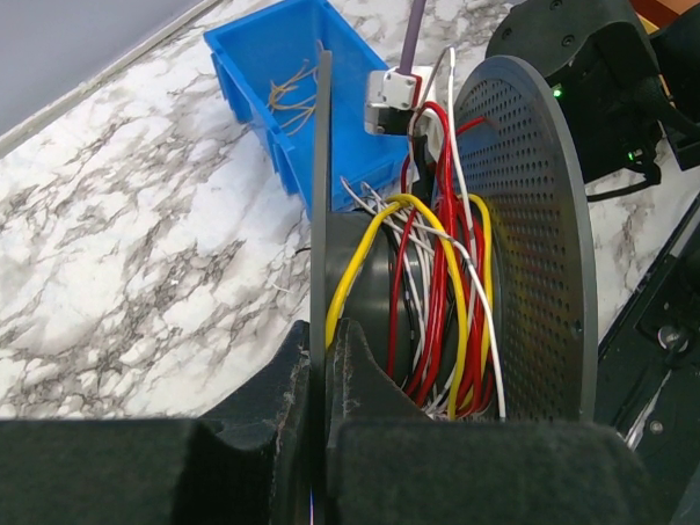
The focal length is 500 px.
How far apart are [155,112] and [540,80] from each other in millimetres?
628

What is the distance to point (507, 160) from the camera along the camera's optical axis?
0.529 ft

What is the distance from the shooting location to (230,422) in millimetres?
73

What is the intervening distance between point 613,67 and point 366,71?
14.52 inches

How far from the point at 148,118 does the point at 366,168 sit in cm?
31.7

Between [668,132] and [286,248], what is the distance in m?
0.40

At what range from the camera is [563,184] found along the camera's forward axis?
0.13m

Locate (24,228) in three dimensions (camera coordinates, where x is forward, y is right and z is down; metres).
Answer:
(0.595, -0.387, -0.040)

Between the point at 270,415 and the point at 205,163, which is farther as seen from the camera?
the point at 205,163

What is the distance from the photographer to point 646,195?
0.61 m

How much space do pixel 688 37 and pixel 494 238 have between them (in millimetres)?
208

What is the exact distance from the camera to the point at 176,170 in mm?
630

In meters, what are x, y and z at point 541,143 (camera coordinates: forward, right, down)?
(0.142, 0.055, -0.034)

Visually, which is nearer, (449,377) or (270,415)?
(270,415)

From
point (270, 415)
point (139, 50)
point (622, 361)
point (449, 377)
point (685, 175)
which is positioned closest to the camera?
point (270, 415)

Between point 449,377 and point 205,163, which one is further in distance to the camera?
point 205,163

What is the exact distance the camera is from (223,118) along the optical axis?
66.7 cm

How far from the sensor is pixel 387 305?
0.557ft

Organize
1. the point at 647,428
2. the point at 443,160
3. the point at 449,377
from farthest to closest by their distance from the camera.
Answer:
the point at 647,428, the point at 443,160, the point at 449,377

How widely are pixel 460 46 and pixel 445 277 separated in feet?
2.15

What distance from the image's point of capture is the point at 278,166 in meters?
0.56

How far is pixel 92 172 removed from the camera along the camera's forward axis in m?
0.63

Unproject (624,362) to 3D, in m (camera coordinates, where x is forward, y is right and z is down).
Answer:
(0.520, 0.287, 0.105)
